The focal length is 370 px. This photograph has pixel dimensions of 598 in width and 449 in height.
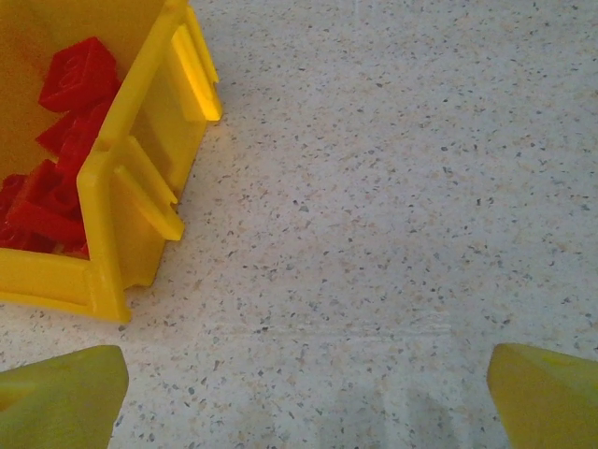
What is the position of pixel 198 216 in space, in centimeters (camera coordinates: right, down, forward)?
(-5.9, -0.7, 21.3)

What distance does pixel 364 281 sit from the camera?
0.18 m

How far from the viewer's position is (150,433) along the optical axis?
0.16 meters

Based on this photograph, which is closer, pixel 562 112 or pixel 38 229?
pixel 38 229

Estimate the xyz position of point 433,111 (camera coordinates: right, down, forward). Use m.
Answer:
(0.084, -0.074, 0.230)

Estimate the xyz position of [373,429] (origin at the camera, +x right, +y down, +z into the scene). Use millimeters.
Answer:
(31, 85, 152)

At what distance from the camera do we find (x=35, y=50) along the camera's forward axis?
223 mm

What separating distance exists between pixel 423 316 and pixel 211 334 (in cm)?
10.3

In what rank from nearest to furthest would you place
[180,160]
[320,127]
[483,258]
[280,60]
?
[483,258] → [180,160] → [320,127] → [280,60]

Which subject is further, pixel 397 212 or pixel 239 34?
pixel 239 34

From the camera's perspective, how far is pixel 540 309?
167 millimetres

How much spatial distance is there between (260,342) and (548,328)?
0.13 meters

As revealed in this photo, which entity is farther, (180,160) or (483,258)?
(180,160)

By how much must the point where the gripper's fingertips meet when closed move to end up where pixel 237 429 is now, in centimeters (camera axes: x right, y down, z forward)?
(-2.9, 5.3, 6.5)

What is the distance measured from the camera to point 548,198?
193mm

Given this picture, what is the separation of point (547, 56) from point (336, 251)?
199mm

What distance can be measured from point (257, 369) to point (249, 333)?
17mm

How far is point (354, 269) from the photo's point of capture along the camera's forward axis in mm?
187

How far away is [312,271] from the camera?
0.621ft

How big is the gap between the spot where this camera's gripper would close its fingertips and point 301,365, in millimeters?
80

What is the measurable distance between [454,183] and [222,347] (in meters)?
0.15

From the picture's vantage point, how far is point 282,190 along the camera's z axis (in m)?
0.21

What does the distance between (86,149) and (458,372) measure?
0.668ft

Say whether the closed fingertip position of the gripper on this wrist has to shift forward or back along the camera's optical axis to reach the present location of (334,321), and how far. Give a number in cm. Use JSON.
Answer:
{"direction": "forward", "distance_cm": 8.3}

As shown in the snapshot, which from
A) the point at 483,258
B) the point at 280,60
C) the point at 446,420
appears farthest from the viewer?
the point at 280,60

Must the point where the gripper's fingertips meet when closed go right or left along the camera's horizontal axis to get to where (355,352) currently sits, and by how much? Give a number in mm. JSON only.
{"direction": "right", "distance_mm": 24}

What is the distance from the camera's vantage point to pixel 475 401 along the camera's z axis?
15.3 cm
